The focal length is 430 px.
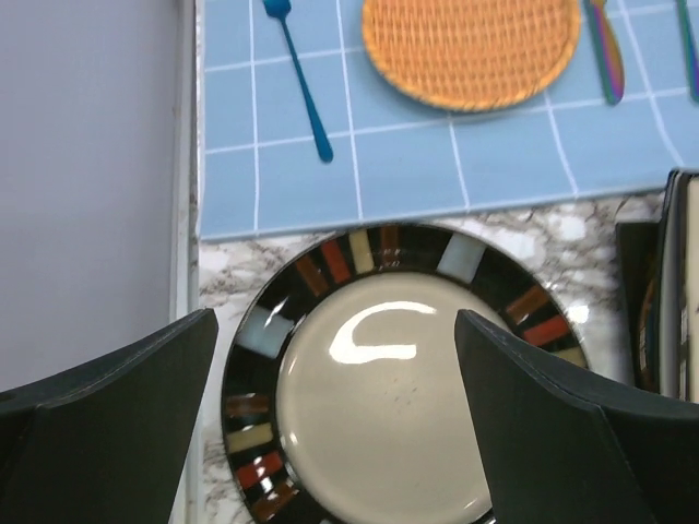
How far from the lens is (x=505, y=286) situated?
0.895 feet

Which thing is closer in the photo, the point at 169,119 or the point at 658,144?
the point at 658,144

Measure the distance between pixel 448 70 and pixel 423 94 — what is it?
4.1 centimetres

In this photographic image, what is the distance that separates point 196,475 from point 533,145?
1.200 ft

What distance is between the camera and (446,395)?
279mm

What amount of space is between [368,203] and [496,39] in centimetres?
18.1

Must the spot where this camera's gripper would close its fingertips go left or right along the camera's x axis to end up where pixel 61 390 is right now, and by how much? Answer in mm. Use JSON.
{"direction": "left", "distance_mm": 49}

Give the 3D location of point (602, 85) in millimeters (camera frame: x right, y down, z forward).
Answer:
(208, -151, 351)

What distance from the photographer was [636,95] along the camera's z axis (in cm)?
34.6

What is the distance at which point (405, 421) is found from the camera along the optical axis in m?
0.277

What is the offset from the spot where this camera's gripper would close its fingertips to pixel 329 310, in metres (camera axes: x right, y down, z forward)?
(-0.009, 0.010, 0.138)

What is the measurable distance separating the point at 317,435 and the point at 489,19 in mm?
363

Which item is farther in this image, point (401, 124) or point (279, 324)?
point (401, 124)

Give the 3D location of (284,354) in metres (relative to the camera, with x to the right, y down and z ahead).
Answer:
(-0.045, 0.057, 0.282)

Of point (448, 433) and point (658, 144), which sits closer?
point (448, 433)

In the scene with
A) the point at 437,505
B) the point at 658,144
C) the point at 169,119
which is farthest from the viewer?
the point at 169,119

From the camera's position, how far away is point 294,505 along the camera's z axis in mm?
259

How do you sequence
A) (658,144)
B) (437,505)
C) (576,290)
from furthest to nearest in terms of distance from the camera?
(658,144) > (576,290) > (437,505)

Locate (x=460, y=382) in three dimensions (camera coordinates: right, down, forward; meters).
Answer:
(0.071, 0.076, 0.280)

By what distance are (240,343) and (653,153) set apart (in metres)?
0.342

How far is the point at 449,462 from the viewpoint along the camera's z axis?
27.0 cm

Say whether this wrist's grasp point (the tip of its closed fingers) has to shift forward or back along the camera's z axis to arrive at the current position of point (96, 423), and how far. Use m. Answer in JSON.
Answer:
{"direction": "back", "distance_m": 0.068}

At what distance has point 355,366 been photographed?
11.23 inches

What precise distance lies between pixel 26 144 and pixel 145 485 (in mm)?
223

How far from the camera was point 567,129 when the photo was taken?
344 mm

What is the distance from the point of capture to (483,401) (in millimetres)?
119

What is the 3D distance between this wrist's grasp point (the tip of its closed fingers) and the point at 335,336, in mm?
141
